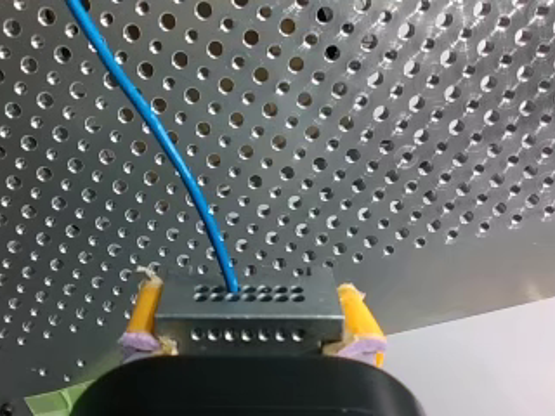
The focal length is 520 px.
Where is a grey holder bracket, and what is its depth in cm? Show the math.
Pixel: (278, 319)
Edges: (156, 319), (341, 310)
Size in the image = sqrt((341 - 156)^2 + (319 - 310)^2) = 185 px
Physical size ≈ 4.0 cm
Distance = focal length * physical size / size in the image = 520 * 4.0 / 185 = 11.2 cm
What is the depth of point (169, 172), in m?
0.314
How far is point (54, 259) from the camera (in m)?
0.341
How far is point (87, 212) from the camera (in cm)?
32.6
